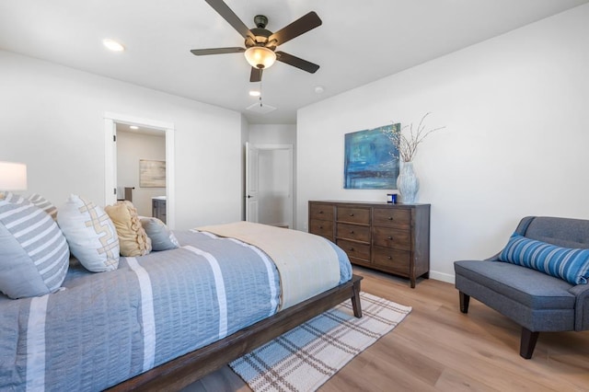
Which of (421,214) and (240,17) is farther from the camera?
(421,214)

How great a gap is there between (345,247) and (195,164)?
2838 millimetres

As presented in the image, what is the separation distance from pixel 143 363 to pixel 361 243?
2.46 metres

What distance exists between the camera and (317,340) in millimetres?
1648

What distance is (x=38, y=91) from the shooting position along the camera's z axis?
2.73 meters

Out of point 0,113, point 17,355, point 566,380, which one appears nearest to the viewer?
point 17,355

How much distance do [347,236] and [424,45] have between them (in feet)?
7.61

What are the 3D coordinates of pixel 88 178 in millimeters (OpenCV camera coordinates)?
(-2689, -223, 3059)

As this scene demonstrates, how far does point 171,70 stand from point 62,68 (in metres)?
1.29

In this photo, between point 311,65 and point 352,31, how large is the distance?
0.52m

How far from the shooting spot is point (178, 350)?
3.37ft

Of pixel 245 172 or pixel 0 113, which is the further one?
pixel 245 172

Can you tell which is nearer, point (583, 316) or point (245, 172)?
point (583, 316)

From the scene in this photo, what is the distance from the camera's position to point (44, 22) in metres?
2.11

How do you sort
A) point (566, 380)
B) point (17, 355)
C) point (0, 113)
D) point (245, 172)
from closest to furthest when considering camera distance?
point (17, 355)
point (566, 380)
point (0, 113)
point (245, 172)

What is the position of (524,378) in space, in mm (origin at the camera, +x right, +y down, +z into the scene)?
(1284, 1022, 1309)

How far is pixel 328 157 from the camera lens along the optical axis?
13.0ft

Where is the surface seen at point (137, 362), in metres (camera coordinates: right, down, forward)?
(-0.62, 0.65, 0.92)

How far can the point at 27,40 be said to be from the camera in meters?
2.38

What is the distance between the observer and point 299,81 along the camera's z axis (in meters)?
3.28

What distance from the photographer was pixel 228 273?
1.25m

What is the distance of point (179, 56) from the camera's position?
2.67m

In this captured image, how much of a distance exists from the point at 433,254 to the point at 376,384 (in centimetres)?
198
